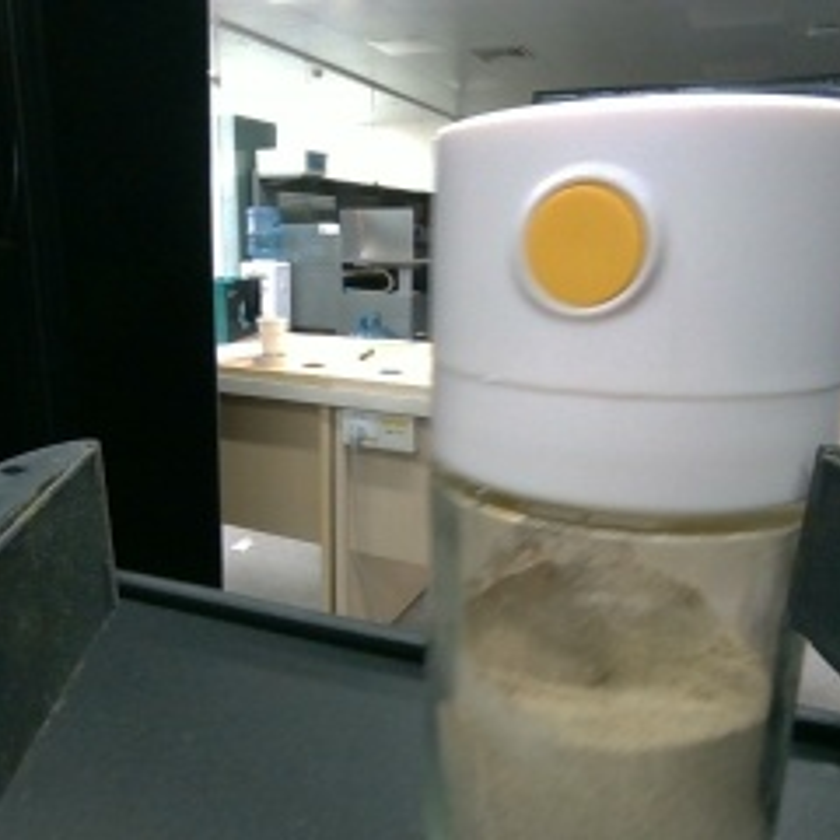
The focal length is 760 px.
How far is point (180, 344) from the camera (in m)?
1.527
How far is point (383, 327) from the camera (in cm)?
477.8
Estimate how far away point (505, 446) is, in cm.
10.9
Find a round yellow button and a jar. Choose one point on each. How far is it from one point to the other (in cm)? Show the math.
Round yellow button: pixel (586, 222), depth ≈ 9.9 cm
Jar: pixel (652, 218), depth ≈ 9.7 cm
Difference across the image ≈ 0.8 cm
Depth difference = 9.9 - 9.7 = 0.2 cm
Distance = √(difference across the image² + depth difference²) = √(0.8² + 0.2²) = 0.8 cm
